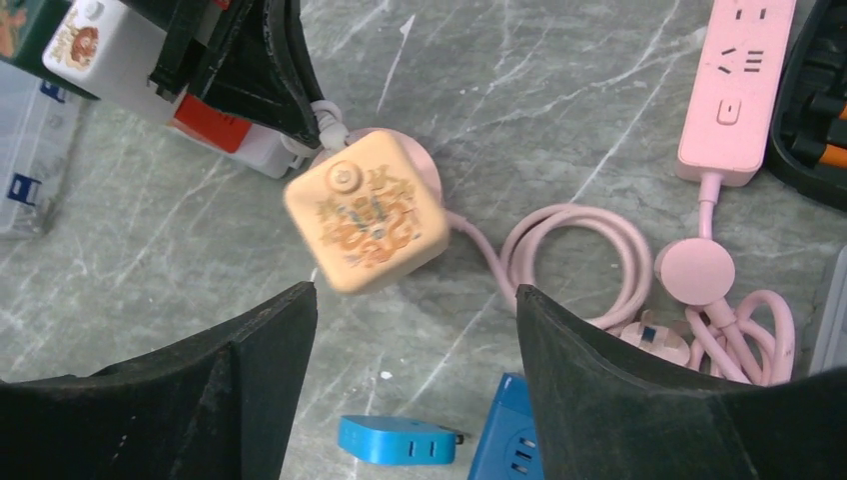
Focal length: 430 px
If this photo were converted to a disparity image with closer points shown lighter, which would be darker, the cube located at (365, 210) or the pink power strip located at (734, 90)?
Answer:
the pink power strip
If the cube located at (365, 210) and the pink power strip located at (734, 90) were packed in a box in reverse order from how the photo shows them, which side would the cube located at (365, 210) be on, right or left?
Answer:
right
A horizontal scan of the image sees the pink power strip located at (734, 90) before the cube located at (365, 210). At which edge, right or left, does the scan finish?
Answer:
left
If the image is revealed gradually from the bottom up, which of the pink power strip located at (734, 90) or the cube located at (365, 210) appears last?
Answer:
the pink power strip
